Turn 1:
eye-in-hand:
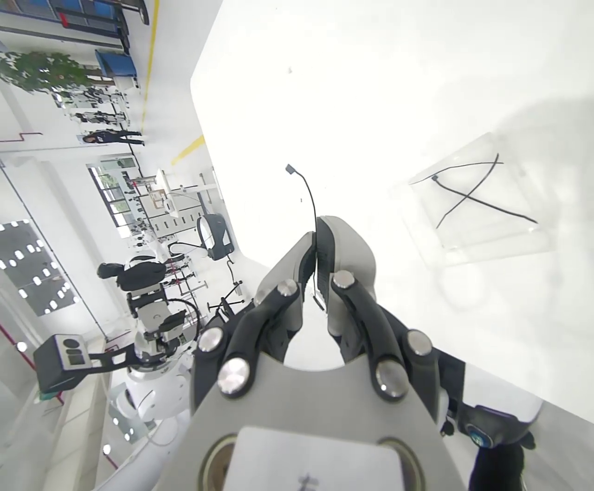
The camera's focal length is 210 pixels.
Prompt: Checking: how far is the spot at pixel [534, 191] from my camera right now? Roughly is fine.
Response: Approx. 0.16m.

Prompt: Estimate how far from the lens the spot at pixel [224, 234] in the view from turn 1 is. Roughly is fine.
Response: Approx. 3.05m.

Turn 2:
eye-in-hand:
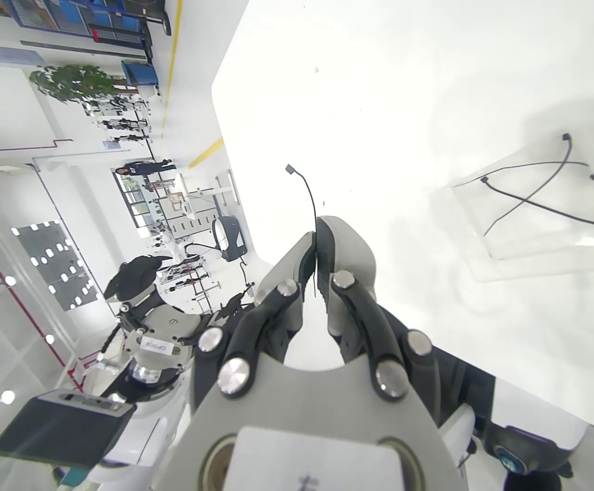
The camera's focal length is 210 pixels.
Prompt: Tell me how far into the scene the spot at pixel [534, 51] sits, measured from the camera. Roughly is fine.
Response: Approx. 0.15m.

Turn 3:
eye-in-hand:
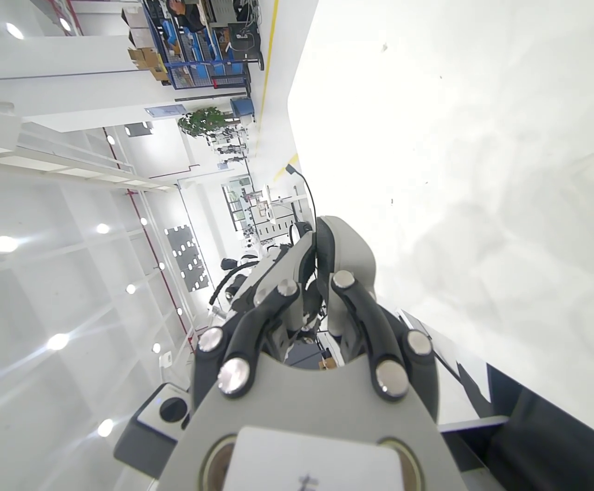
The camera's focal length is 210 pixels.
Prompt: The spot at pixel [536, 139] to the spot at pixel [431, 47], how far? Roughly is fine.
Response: Approx. 0.14m.

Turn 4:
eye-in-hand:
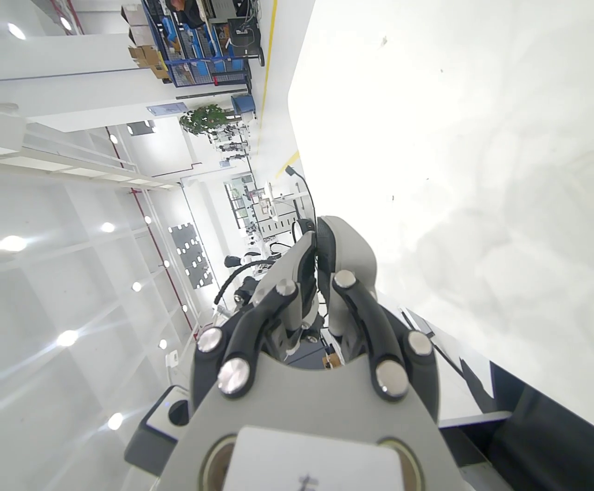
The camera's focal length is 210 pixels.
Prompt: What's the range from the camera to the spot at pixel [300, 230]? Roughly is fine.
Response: Approx. 3.21m.

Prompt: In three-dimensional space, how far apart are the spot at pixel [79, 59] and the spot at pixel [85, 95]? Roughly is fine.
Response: Approx. 0.58m.

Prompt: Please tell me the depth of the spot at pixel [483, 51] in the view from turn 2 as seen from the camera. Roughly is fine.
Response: Approx. 0.17m.

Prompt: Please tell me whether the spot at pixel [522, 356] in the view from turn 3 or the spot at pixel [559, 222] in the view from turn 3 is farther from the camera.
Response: The spot at pixel [522, 356] in the view from turn 3.

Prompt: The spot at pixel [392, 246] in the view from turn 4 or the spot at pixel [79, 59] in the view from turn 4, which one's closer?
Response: The spot at pixel [392, 246] in the view from turn 4.

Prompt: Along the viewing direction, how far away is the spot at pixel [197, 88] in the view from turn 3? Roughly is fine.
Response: Approx. 4.14m.

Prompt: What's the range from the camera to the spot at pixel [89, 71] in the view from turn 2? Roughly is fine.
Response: Approx. 3.54m.

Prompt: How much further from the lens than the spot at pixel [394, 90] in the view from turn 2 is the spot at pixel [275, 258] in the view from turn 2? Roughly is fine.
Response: Approx. 0.43m.

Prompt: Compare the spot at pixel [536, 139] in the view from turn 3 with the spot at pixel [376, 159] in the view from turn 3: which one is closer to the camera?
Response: The spot at pixel [536, 139] in the view from turn 3.

